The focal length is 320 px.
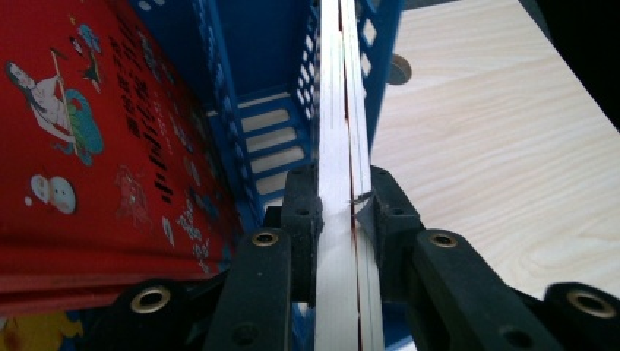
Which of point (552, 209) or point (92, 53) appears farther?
point (552, 209)

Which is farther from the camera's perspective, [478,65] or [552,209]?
[478,65]

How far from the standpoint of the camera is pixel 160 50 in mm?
235

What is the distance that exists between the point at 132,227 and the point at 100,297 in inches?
1.08

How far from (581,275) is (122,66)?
0.43 metres

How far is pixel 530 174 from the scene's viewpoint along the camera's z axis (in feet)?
1.18

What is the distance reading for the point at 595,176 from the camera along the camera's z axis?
36.8cm

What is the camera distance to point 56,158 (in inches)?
3.32

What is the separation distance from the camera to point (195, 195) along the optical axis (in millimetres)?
188

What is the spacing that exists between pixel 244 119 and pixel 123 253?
0.845 feet

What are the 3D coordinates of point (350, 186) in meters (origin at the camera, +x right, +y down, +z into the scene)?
(0.012, 0.003, 0.094)

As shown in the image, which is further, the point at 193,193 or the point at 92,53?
the point at 193,193

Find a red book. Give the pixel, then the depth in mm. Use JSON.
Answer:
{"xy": [94, 146], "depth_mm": 103}

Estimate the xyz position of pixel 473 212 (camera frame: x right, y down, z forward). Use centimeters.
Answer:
(17.3, 3.9, 33.5)

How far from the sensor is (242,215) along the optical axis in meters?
0.30

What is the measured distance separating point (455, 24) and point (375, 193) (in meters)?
0.44

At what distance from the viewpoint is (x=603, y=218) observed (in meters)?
0.35

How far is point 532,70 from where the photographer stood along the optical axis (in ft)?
1.37
